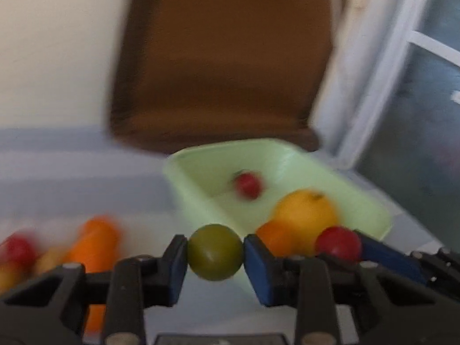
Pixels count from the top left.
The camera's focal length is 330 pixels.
toward the round green fruit at (215, 251), the camera-relative depth direction for the pale green basket at (195, 167): closer
Centring the yellow-orange citrus at (306, 212) horizontally in the photo means moving it to the left.
To place the round green fruit at (215, 251) at the yellow-orange citrus at (306, 212), the robot would have to move it horizontally to the right in the image.
the depth move for the yellow-orange citrus at (306, 212) to reach the round green fruit at (215, 251), relative to the camera, is closer
